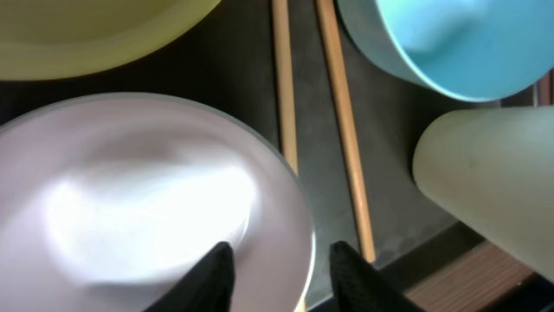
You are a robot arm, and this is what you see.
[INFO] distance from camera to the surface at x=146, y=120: 0.094 metres
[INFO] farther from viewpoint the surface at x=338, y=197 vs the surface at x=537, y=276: The surface at x=537, y=276
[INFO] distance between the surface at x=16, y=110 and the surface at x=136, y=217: 0.063 metres
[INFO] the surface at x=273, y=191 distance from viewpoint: 0.120 metres
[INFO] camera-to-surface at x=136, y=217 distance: 0.127 metres
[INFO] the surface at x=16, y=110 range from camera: 0.111 metres
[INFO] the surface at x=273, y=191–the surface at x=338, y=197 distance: 0.060 metres
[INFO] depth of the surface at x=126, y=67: 0.119 metres
